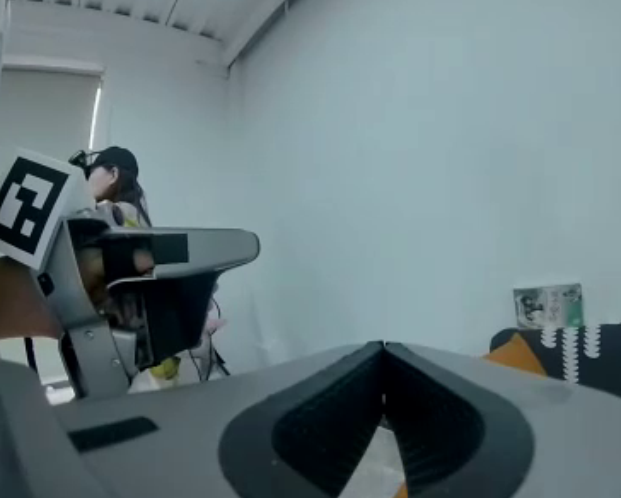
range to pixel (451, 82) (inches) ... 28.1
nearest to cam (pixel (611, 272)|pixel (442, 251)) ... pixel (611, 272)
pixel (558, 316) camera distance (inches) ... 20.8
